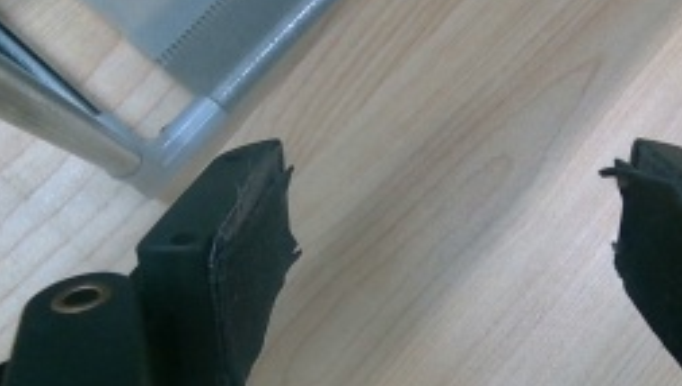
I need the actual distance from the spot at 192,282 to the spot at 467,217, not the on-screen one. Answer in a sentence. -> The direct distance between the spot at 192,282 and the spot at 467,217 works out to 0.127 m.
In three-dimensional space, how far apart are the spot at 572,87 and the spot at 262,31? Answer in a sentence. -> A string stretched from the spot at 572,87 to the spot at 262,31 would measure 0.107 m.
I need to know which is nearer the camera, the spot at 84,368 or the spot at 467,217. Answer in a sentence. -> Between the spot at 84,368 and the spot at 467,217, the one that comes first in depth is the spot at 84,368.
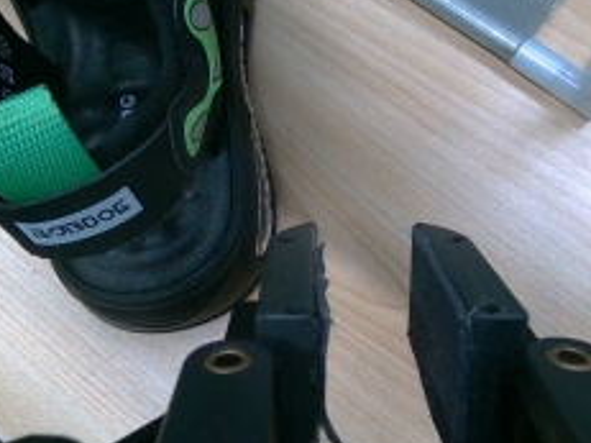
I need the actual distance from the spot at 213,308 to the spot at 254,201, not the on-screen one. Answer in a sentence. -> The direct distance between the spot at 213,308 and the spot at 254,201 works out to 0.036 m.
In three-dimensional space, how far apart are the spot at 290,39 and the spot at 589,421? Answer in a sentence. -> A string stretched from the spot at 290,39 to the spot at 589,421 would measure 0.176 m.
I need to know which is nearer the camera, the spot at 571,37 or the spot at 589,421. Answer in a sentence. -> Between the spot at 571,37 and the spot at 589,421, the one that comes first in depth is the spot at 589,421.
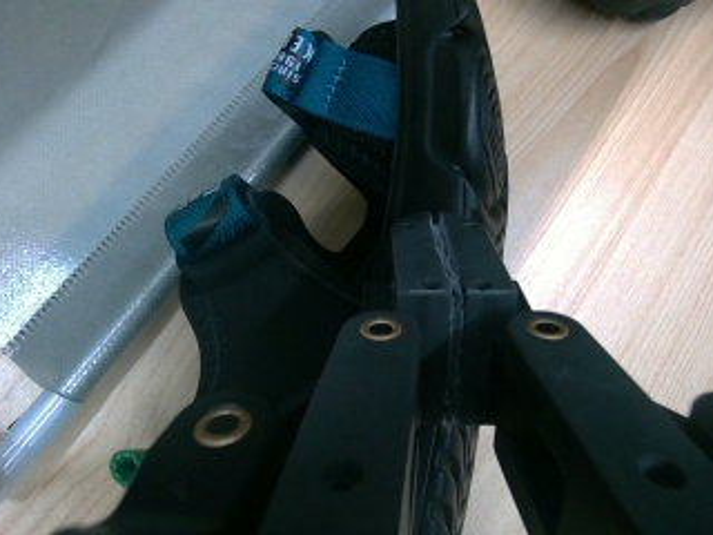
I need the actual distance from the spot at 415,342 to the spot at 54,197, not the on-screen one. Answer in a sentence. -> The direct distance between the spot at 415,342 and the spot at 54,197 works out to 0.149 m.
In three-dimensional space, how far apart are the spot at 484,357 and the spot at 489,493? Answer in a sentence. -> A string stretched from the spot at 484,357 to the spot at 489,493 would measure 0.103 m.
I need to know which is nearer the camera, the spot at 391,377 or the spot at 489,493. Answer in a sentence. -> Between the spot at 391,377 and the spot at 489,493, the one that comes first in depth is the spot at 391,377.
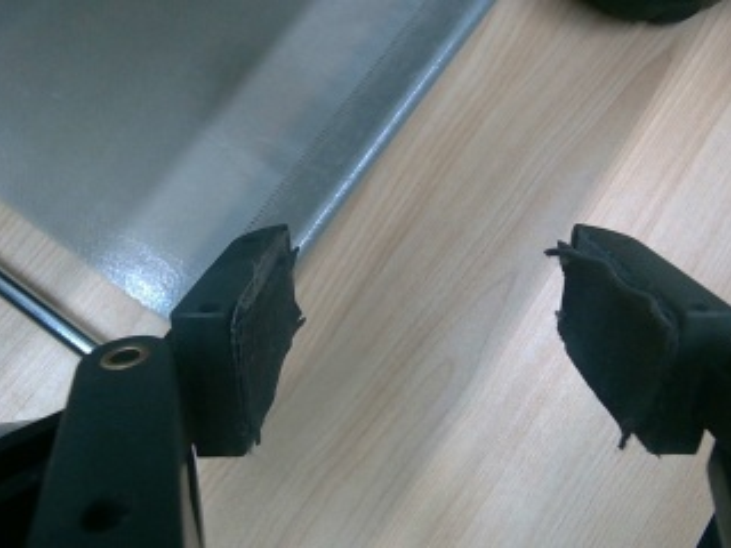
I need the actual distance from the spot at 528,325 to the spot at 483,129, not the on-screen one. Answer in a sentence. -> The direct distance between the spot at 528,325 and the spot at 483,129 works out to 0.094 m.
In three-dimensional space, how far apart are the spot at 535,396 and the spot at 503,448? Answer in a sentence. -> A string stretched from the spot at 535,396 to the spot at 503,448 would measure 0.026 m.
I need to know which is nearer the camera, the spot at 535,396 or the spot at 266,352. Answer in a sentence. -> Between the spot at 535,396 and the spot at 266,352, the one that comes first in depth is the spot at 266,352.
